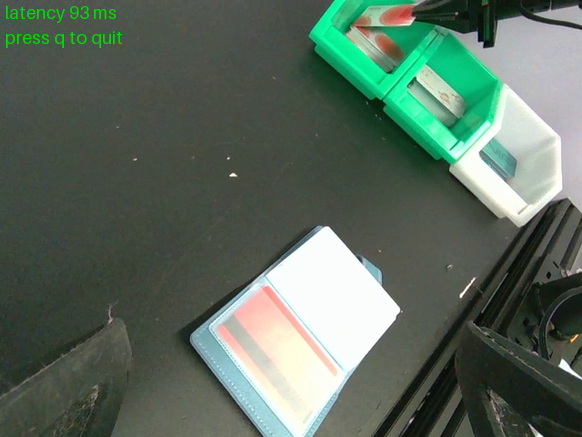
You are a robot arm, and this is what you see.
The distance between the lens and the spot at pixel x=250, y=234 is 293 mm.
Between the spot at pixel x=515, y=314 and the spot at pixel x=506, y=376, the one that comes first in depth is the spot at pixel x=506, y=376.
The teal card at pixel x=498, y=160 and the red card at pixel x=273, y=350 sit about 465 mm from each other.
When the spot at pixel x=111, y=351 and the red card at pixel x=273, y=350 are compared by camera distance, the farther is the red card at pixel x=273, y=350.
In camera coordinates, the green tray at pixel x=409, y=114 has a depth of 434 mm.
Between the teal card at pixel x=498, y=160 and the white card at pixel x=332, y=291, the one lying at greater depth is the teal card.
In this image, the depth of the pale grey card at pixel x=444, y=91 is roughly 525 mm.
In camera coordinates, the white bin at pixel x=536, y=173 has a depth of 490 mm.
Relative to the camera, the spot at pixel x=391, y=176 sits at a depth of 417 mm.
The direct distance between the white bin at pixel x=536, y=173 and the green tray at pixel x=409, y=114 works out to 214 mm.
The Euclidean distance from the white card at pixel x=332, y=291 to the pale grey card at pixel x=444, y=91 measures 396 mm.
